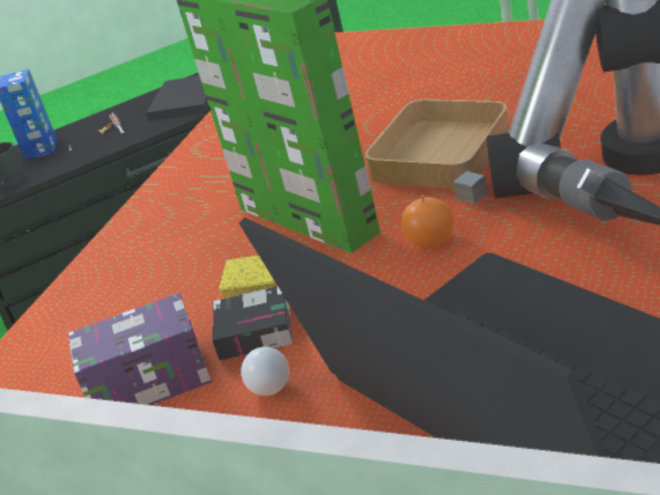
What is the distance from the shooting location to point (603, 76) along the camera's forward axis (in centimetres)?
147.3

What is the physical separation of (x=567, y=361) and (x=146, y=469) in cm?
49.0

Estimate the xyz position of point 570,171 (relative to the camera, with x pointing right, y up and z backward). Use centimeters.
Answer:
(26.7, 8.5, -113.1)

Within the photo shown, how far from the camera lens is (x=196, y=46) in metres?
1.238

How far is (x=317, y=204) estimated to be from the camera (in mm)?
1230

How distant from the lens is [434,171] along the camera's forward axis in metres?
1.303

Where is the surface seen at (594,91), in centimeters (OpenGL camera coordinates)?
(37.6, 22.2, -144.2)

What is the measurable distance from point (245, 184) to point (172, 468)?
2.468 ft

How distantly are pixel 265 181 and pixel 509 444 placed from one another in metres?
0.573

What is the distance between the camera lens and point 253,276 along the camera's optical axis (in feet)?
3.913

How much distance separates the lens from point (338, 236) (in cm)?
123.1

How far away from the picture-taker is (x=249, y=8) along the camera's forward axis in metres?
1.114

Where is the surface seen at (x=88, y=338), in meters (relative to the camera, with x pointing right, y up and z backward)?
(-0.254, -0.096, -1.073)

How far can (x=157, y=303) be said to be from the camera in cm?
109.9

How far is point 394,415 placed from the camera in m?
0.986

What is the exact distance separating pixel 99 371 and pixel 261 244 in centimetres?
25.5
